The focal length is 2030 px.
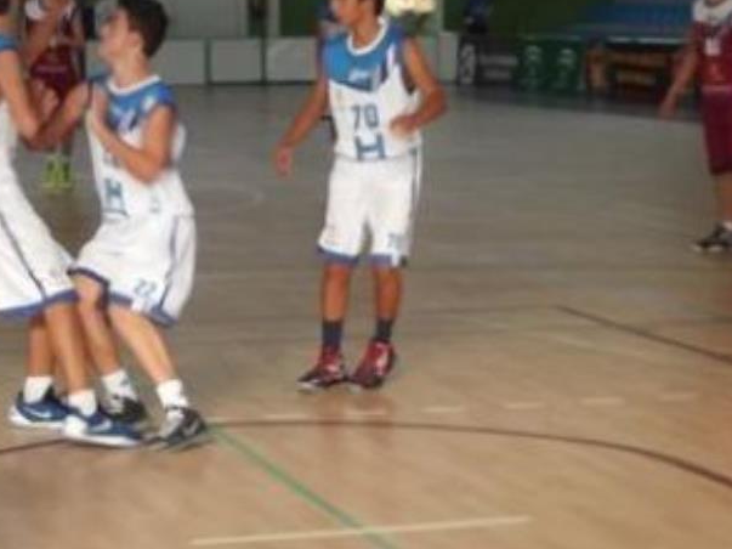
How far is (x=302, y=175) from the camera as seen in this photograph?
58.9 ft

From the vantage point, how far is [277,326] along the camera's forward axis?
396 inches

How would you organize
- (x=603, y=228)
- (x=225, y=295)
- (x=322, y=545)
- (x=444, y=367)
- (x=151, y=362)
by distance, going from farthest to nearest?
(x=603, y=228) > (x=225, y=295) > (x=444, y=367) > (x=151, y=362) > (x=322, y=545)

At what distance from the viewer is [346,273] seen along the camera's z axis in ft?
27.2

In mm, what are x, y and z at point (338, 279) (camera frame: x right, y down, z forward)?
(-114, 22, 8243)

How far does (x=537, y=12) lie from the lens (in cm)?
3542

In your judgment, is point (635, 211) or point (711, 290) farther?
point (635, 211)

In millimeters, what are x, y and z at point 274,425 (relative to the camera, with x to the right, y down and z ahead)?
(-348, 577, 7761)

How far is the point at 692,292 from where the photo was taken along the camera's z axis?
36.7ft

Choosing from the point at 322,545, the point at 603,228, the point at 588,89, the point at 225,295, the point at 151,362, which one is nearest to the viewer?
the point at 322,545

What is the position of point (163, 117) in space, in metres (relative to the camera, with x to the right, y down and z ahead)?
(-0.70, -0.55, 7.00)

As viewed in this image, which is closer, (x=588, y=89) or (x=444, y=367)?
(x=444, y=367)

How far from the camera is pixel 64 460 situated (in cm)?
712

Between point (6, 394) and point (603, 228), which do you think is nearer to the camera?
point (6, 394)

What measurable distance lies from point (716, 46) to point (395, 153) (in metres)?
4.76

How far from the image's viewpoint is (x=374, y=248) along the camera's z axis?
326 inches

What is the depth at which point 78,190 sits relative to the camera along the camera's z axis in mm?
16568

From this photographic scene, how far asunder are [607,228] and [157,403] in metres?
6.45

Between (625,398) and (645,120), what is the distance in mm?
16850

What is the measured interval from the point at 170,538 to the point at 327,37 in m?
3.32

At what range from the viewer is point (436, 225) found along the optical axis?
14.3 m

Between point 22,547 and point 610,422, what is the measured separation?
269 cm

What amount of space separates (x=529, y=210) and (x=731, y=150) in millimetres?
2991
